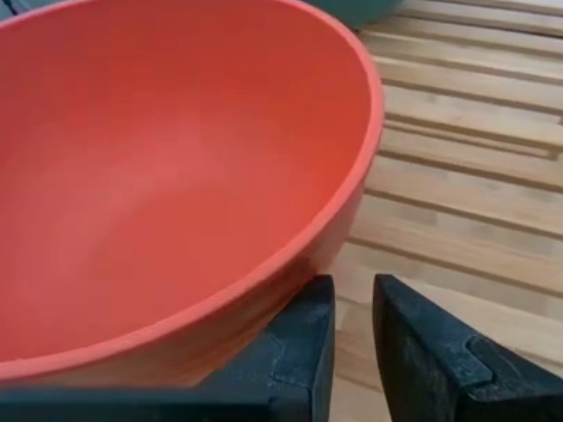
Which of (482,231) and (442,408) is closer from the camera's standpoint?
(442,408)

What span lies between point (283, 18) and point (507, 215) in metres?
0.111

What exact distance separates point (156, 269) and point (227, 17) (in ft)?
0.304

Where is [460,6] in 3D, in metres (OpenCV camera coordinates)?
(0.114, -0.130, 0.284)

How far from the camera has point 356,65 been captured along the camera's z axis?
0.424 feet

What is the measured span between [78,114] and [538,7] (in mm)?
274

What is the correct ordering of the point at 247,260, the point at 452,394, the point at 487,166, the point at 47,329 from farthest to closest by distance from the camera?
the point at 487,166 → the point at 247,260 → the point at 47,329 → the point at 452,394

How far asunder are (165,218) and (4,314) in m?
0.061

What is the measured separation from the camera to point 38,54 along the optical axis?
162 millimetres

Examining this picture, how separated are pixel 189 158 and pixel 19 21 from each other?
0.232 feet

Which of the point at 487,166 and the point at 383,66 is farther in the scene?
the point at 383,66

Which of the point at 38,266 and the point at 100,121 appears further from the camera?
the point at 100,121

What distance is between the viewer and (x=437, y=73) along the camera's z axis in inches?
9.43

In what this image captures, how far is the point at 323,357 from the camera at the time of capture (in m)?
0.071

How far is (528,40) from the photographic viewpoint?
0.253m

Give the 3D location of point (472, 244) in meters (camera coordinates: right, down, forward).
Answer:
(0.072, 0.012, 0.166)

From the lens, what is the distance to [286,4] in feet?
0.497

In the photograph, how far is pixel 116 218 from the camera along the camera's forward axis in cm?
17.7

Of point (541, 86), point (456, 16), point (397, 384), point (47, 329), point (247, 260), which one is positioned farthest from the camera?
point (456, 16)

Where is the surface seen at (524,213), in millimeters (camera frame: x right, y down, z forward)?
(95, 1, 172)

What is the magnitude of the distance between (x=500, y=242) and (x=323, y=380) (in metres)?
0.122

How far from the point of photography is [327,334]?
7.6 centimetres

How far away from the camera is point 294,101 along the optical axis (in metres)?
0.163
